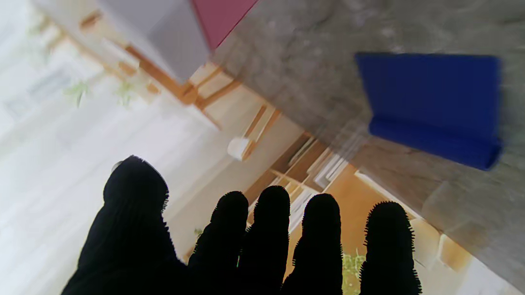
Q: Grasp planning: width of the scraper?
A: 108mm
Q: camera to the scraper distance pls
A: 220mm
